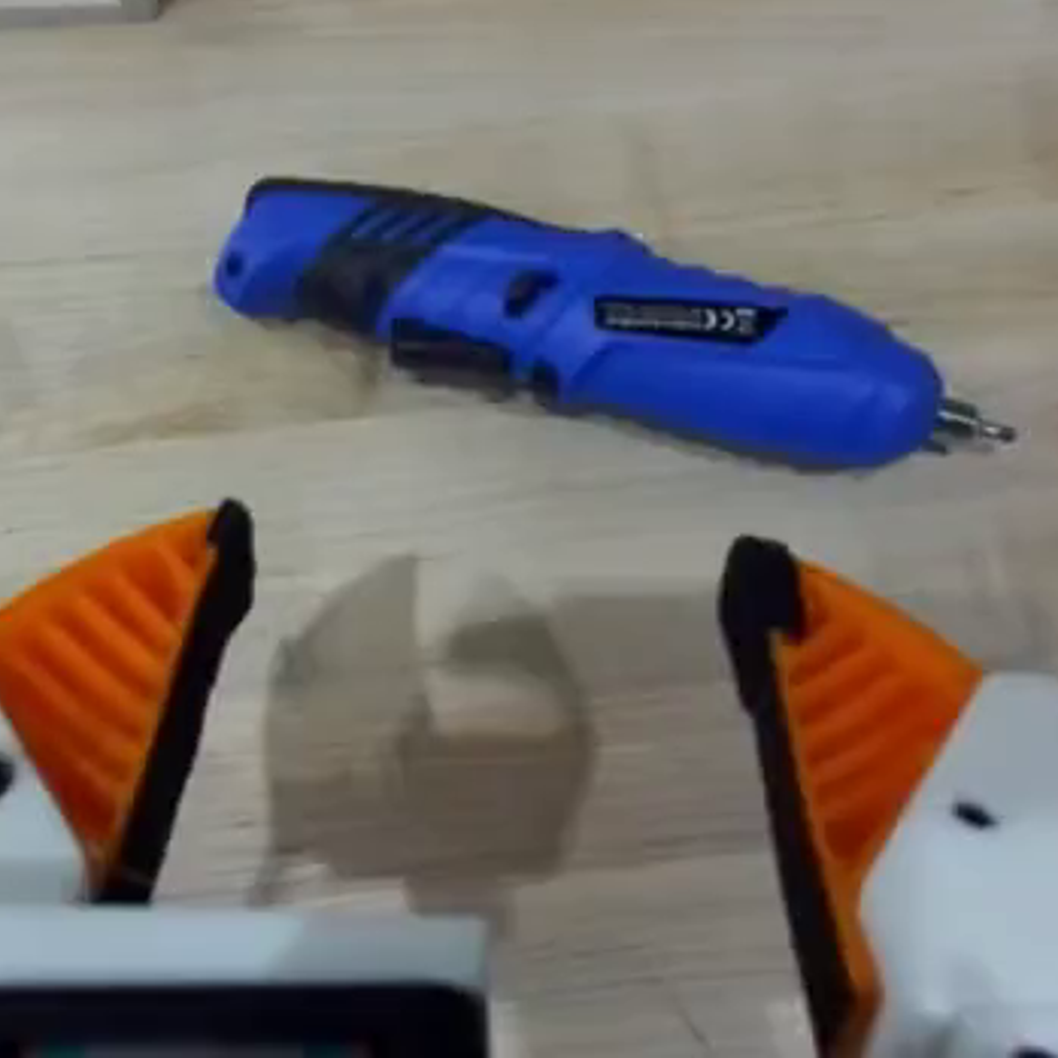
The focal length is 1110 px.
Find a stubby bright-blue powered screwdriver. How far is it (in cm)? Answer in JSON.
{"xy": [504, 301], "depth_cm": 30.4}
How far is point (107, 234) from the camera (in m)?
0.354
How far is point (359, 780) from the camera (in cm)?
31.3
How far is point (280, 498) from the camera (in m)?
0.332
